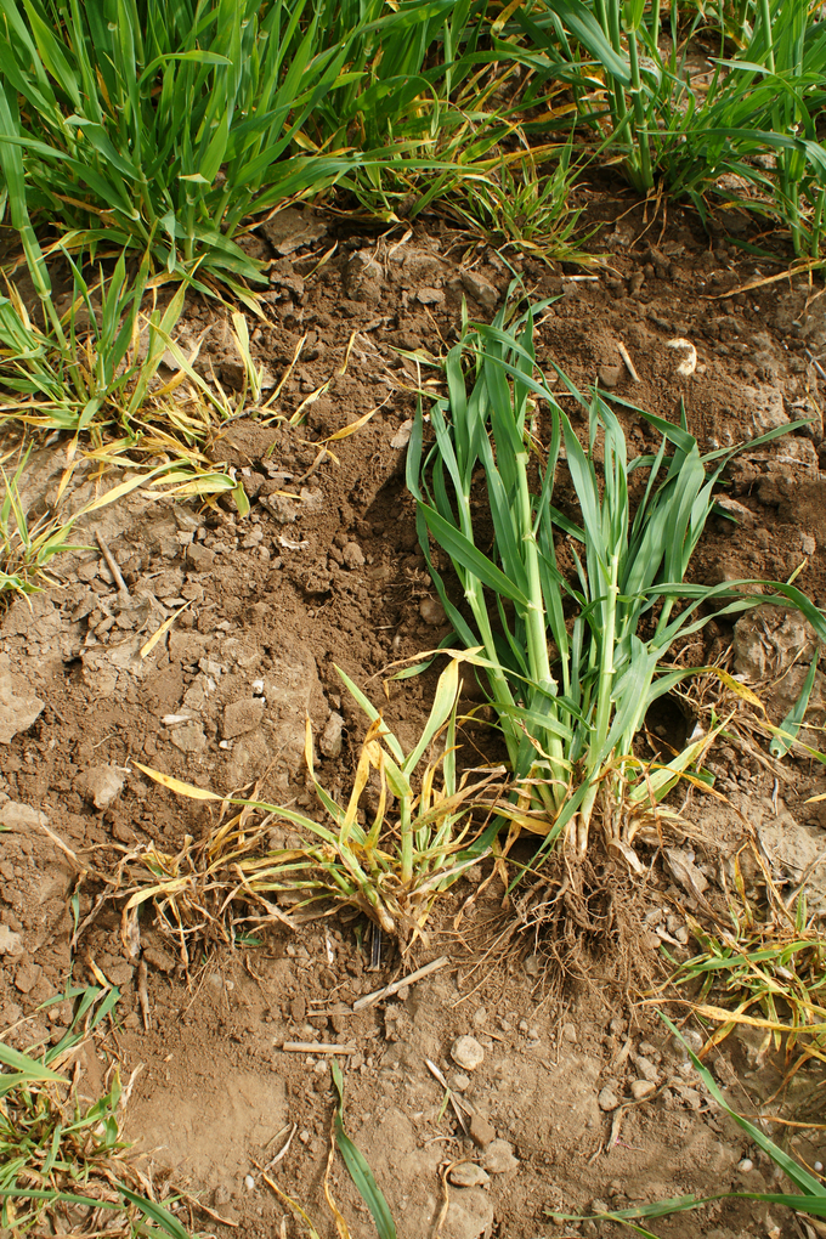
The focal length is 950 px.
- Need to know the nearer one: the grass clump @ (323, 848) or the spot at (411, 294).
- The grass clump @ (323, 848), by the look of it.
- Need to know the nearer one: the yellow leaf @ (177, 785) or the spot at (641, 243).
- The yellow leaf @ (177, 785), by the look of it.
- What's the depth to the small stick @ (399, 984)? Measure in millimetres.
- That's 476 millimeters.
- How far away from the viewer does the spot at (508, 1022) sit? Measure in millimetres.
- It's about 470 millimeters away.
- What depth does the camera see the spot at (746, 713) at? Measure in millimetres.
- Roughly 522 millimeters from the viewpoint.
